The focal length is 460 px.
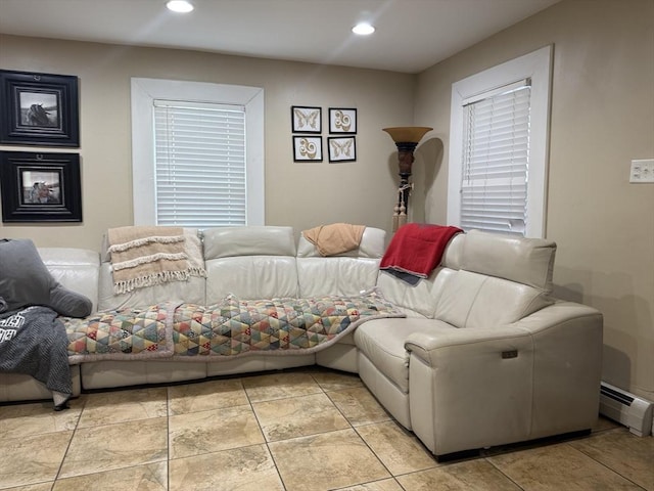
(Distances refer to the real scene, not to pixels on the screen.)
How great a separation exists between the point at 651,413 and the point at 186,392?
259 cm

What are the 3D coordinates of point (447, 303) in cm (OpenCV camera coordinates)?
(79, 38, 302)

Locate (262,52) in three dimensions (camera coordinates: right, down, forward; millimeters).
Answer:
(-541, -1607, 3852)

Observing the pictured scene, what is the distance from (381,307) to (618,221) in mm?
1517

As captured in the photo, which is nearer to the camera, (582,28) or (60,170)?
(582,28)

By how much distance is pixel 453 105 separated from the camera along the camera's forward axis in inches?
154

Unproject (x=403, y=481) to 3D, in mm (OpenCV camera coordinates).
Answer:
(326, 1010, 1979)

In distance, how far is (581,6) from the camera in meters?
2.71

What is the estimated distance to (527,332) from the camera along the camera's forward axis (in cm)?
218

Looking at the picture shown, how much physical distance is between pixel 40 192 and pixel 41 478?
234 cm

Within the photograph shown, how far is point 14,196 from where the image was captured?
3.51m

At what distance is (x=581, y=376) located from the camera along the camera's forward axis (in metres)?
2.27

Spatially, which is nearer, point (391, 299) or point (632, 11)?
point (632, 11)

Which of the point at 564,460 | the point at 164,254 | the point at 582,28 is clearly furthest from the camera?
the point at 164,254

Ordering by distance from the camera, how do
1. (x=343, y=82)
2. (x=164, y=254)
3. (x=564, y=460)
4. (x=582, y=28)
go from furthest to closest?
(x=343, y=82) > (x=164, y=254) > (x=582, y=28) > (x=564, y=460)

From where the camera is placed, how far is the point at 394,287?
3.52 meters

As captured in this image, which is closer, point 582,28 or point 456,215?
point 582,28

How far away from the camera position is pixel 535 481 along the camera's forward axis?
6.50ft

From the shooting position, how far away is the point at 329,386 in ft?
9.85

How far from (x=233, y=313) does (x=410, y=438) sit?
135 centimetres

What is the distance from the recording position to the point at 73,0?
284cm

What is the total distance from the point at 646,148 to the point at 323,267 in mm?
2311

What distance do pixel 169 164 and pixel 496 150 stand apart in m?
2.62
